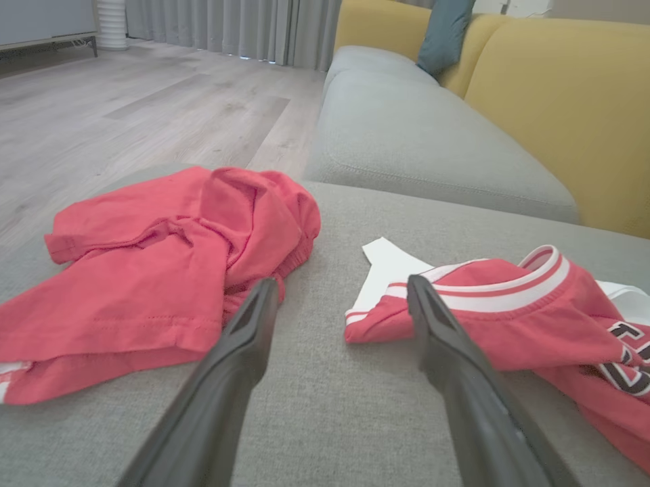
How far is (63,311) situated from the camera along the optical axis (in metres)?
0.19

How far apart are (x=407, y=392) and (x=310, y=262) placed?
133 millimetres

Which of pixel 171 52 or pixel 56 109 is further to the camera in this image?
pixel 171 52

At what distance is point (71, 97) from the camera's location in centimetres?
167.0

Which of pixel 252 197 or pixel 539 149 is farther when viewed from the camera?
pixel 539 149

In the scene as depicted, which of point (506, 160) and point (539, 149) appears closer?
point (506, 160)

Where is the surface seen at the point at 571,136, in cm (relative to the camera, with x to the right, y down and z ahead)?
(58.3, -25.4, 75.2)

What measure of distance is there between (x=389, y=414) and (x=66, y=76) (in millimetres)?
2557

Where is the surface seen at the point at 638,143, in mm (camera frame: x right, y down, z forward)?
(583, -189, 573)

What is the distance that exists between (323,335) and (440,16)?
200.8cm

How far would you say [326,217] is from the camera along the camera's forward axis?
0.36 metres

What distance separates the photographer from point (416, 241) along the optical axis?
1.103ft

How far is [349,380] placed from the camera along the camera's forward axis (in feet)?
0.66

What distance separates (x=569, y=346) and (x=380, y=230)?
0.664ft

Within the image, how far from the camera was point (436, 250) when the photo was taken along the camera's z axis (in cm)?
32.4

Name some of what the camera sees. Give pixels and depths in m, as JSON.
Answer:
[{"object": "floor", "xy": [76, 116], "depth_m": 1.489}, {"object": "teal cushion", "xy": [446, 30], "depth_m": 1.609}, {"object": "mustard-yellow backrest", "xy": [617, 122], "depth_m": 0.628}]

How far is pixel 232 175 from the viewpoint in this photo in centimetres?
24.2

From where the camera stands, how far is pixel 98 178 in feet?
3.56
